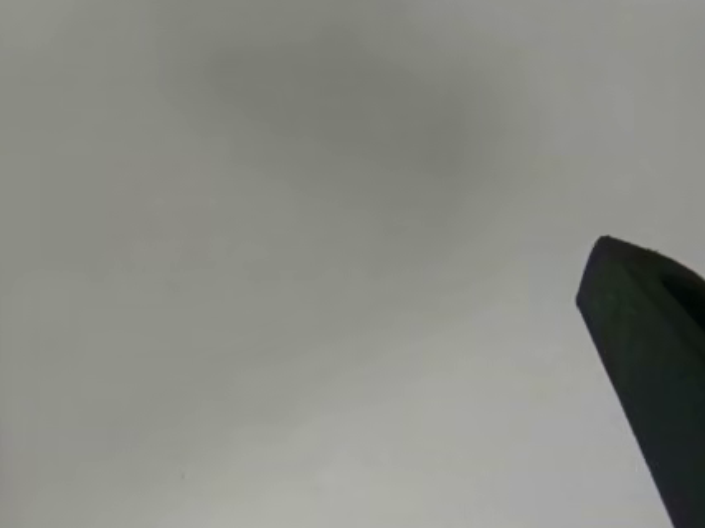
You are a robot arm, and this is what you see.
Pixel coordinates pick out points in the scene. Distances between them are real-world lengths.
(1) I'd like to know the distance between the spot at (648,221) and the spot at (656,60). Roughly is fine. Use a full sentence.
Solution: As the crow flies, the spot at (648,221) to the spot at (656,60) is 3 cm.
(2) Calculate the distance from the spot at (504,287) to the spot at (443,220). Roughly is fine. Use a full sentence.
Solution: The segment joining the spot at (504,287) and the spot at (443,220) has a length of 2 cm.
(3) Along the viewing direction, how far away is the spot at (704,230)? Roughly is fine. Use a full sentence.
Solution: Seen from the camera, the spot at (704,230) lies at a depth of 22 cm.
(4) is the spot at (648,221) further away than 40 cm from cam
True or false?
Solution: false
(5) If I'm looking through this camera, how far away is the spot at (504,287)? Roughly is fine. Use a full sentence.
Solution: The spot at (504,287) sits 22 cm from the camera.
